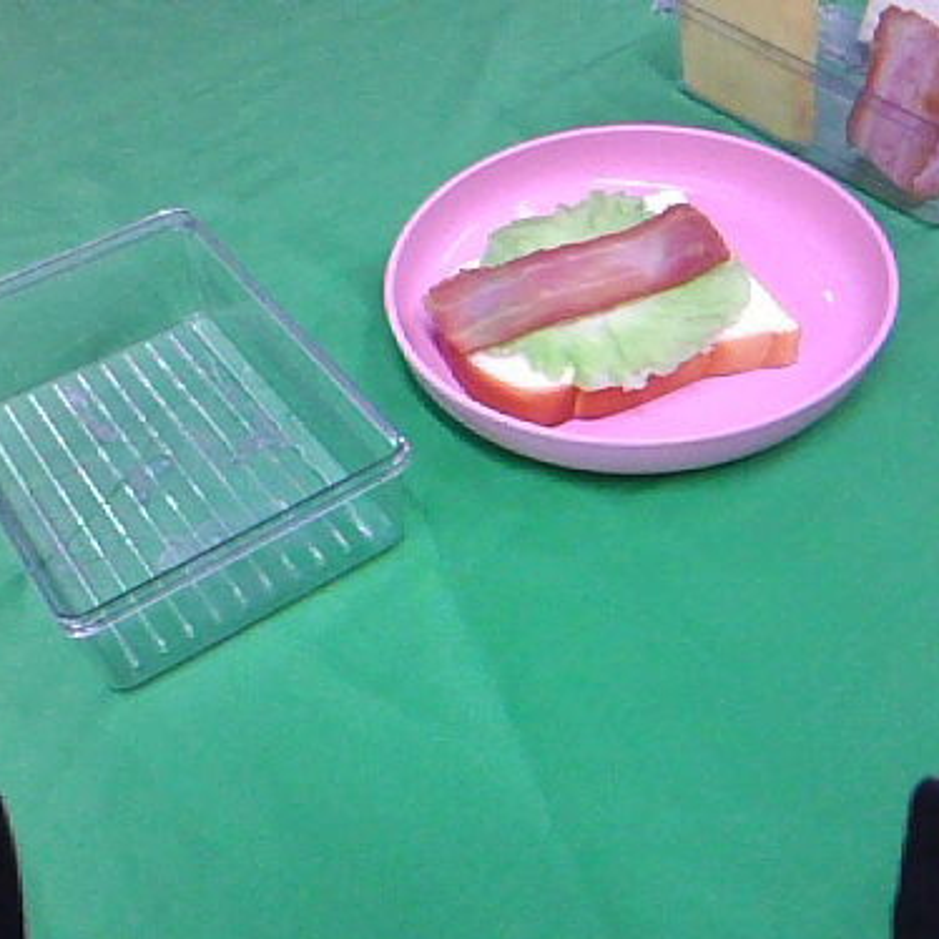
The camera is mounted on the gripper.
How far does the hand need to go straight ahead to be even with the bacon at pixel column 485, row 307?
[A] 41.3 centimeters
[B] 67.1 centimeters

[A] 41.3 centimeters

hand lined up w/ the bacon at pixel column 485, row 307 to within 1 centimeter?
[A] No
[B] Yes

[A] No

